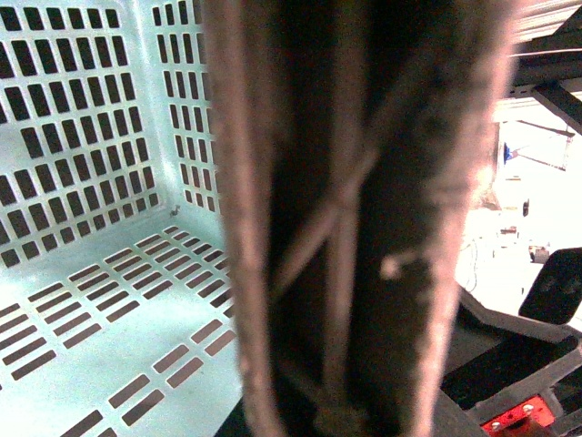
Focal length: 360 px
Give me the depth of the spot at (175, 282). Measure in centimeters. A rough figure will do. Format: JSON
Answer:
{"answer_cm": 29}
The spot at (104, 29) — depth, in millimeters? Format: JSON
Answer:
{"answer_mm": 264}
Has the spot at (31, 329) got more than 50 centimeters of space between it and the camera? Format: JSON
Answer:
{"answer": false}
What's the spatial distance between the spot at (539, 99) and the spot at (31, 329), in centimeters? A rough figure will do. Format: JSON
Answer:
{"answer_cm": 81}
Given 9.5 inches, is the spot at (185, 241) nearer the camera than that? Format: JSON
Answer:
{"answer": false}
